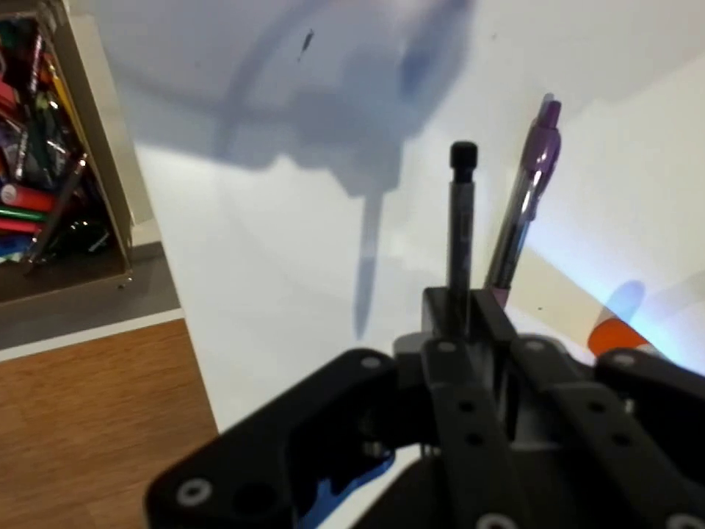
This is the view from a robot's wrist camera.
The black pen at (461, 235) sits 158 millimeters from the camera.
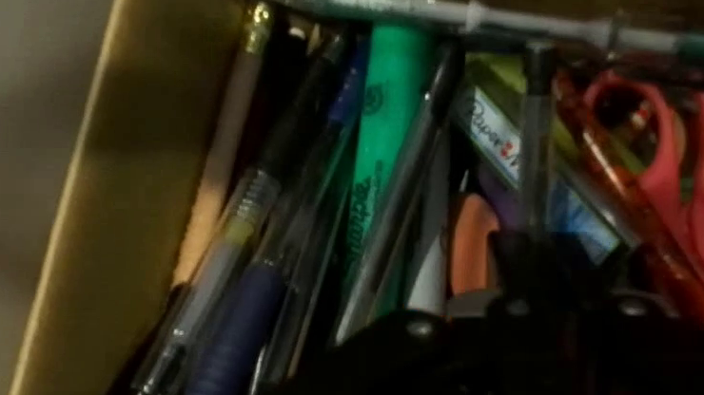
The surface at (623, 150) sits 176 millimeters from the camera.
